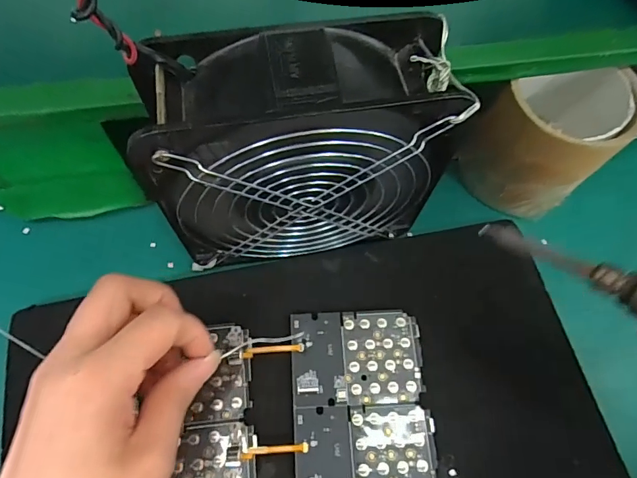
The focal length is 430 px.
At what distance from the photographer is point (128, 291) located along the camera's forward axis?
0.206 metres

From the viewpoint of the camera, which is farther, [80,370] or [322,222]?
[322,222]

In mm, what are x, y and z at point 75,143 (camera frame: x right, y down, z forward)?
(-134, -52, 237)

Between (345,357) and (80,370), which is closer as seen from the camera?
(80,370)

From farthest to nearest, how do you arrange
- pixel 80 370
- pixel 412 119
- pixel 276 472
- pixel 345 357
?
pixel 345 357
pixel 276 472
pixel 412 119
pixel 80 370

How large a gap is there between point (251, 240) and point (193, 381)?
8.8 centimetres

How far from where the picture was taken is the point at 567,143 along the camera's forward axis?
0.245 metres

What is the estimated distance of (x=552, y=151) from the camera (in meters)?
0.253

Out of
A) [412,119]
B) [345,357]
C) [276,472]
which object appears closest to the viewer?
[412,119]

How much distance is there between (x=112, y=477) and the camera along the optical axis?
16.7cm

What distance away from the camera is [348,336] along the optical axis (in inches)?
10.75

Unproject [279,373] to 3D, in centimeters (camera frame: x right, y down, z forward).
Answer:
(-2.4, 8.2, 26.3)

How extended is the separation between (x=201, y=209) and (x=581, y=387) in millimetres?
255

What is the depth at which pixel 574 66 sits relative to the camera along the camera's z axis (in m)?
0.250

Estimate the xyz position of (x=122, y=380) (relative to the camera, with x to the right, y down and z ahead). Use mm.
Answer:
(-79, 57, 174)

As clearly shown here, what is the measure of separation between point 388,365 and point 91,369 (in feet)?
0.547

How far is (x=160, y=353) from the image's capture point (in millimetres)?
192

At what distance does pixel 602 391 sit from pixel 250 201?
0.273 metres

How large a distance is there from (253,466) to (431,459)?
0.331ft

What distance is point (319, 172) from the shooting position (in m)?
0.215

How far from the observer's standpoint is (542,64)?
251 millimetres

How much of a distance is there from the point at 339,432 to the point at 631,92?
0.271m

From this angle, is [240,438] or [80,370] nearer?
[80,370]
